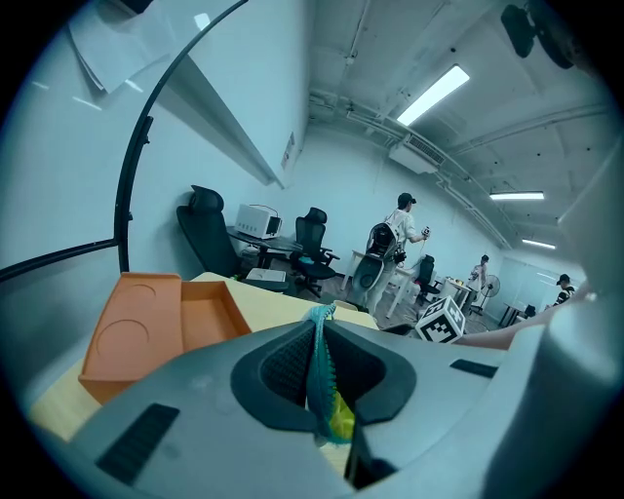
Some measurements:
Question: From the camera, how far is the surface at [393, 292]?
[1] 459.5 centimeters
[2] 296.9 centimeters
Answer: 2

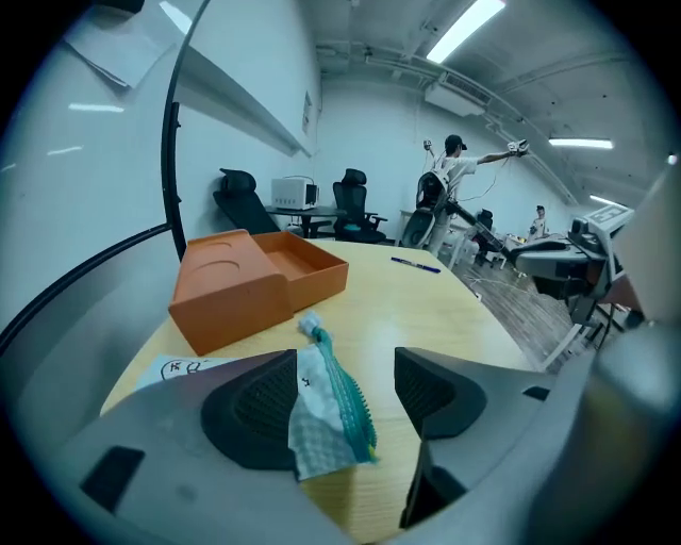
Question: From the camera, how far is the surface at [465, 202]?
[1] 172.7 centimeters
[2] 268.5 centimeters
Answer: 2

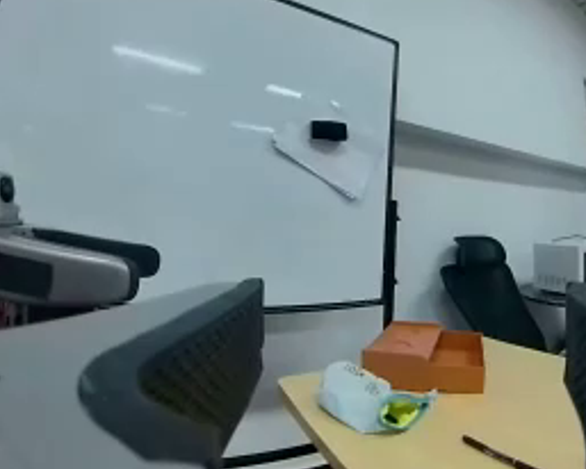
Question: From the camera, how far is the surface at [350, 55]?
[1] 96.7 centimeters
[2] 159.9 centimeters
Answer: 1

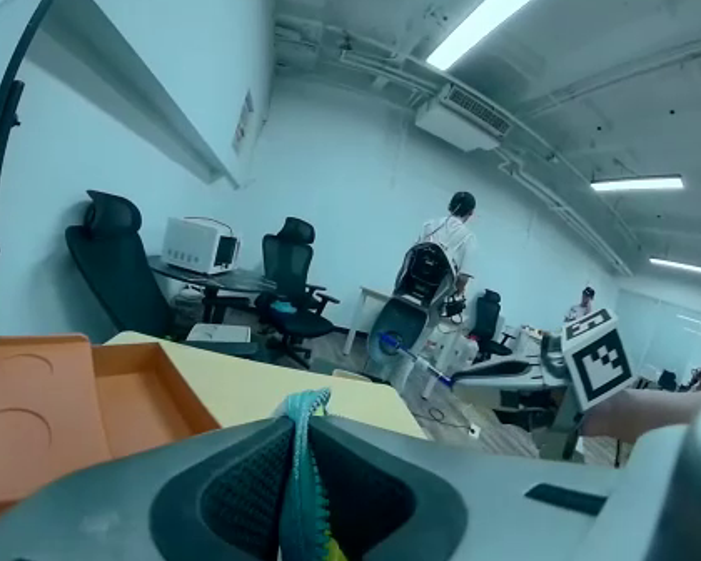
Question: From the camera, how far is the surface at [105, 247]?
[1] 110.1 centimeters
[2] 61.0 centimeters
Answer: 2

